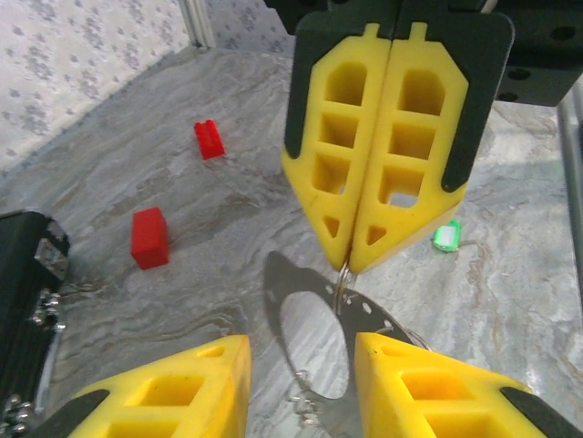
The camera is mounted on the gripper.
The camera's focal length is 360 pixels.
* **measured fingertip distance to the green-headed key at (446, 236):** 309mm.
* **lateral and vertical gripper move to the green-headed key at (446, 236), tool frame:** Right: 149mm, then down: 100mm.
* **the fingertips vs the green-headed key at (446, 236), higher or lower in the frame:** Lower.
